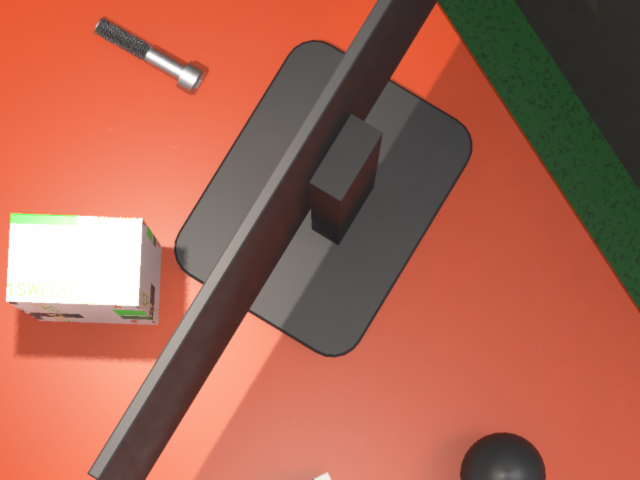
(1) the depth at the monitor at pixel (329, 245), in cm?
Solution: 173
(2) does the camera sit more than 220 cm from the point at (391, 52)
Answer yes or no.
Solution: no
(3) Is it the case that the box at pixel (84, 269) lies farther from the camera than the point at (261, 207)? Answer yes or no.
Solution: yes
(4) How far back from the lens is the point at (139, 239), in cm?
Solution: 155
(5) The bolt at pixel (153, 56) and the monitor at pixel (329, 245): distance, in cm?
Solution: 21
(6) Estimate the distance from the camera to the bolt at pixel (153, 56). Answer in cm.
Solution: 174
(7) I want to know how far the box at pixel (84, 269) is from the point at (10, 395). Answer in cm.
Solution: 22
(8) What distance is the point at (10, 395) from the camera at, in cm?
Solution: 173
